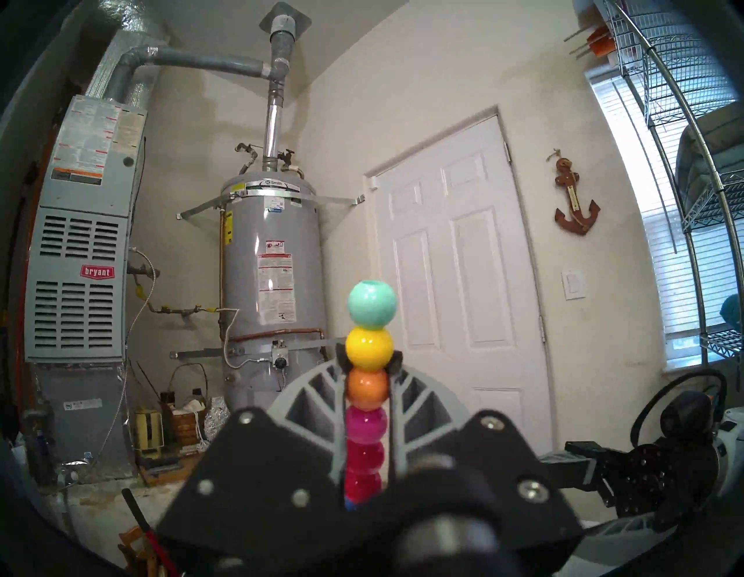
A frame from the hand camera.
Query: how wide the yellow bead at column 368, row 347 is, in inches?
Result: 0.6
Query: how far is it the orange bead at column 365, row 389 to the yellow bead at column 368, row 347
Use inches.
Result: 0.7
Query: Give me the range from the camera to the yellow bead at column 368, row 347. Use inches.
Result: 3.6
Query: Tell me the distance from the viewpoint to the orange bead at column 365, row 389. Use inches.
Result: 3.9
